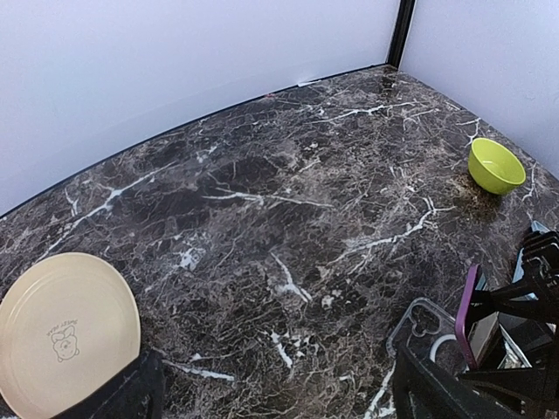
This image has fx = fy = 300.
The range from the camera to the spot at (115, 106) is 41.2 cm.
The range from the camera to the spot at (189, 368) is 24.9 cm.
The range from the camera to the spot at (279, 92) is 57.4 cm.
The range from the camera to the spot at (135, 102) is 43.2 cm.
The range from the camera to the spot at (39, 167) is 37.8 cm.
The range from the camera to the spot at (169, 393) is 23.2 cm.
